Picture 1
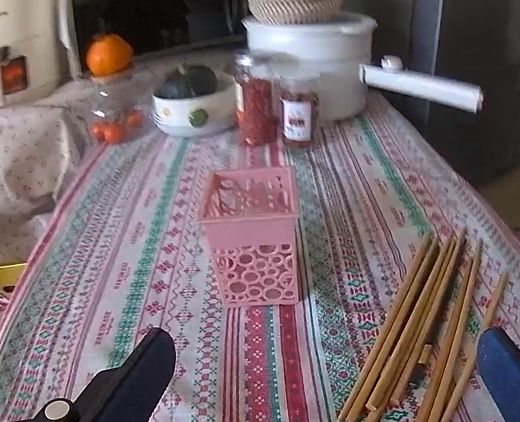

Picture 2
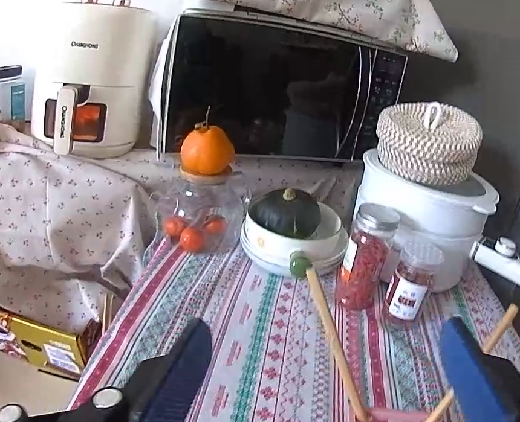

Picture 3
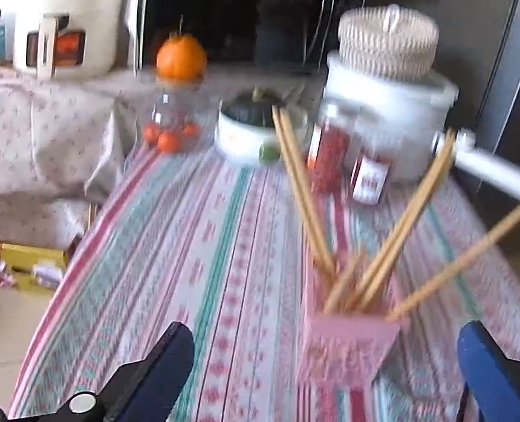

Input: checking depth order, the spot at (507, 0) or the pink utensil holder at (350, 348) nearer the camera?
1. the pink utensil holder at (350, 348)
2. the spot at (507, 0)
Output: 1. the pink utensil holder at (350, 348)
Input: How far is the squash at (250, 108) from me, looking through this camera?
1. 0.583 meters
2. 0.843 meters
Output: 1. 0.583 meters
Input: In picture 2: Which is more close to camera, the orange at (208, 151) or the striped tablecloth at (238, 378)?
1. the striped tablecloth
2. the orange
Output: 1. the striped tablecloth
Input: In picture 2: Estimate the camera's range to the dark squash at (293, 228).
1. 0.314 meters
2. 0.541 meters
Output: 2. 0.541 meters
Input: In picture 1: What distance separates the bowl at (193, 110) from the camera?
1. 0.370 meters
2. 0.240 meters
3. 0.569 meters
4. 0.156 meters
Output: 3. 0.569 meters
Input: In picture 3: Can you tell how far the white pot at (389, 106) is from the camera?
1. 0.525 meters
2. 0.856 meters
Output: 1. 0.525 meters
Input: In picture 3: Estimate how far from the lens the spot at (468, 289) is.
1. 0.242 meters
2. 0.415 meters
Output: 2. 0.415 meters
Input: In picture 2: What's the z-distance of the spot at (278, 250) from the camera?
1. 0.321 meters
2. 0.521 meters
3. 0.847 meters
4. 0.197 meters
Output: 2. 0.521 meters
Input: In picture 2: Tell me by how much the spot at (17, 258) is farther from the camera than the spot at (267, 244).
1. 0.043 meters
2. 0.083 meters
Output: 2. 0.083 meters
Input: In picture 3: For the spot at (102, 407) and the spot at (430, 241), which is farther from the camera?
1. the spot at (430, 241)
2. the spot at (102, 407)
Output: 1. the spot at (430, 241)
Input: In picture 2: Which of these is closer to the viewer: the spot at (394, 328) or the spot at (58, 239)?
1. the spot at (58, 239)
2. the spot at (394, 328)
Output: 2. the spot at (394, 328)
